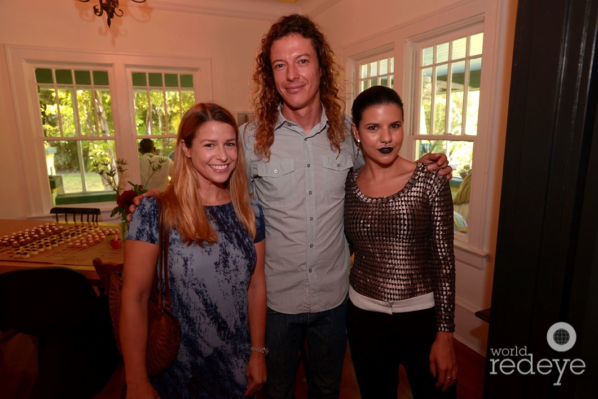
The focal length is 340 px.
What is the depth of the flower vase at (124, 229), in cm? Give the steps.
Endpoints: (123, 219), (124, 240)
Real size ≈ 15.7 cm
Size in pixels = √((124 - 123)² + (240 - 219)²) = 21 px
Depth = focal length × real size / size in pixels = 340 × 15.7 / 21 = 254.2 cm
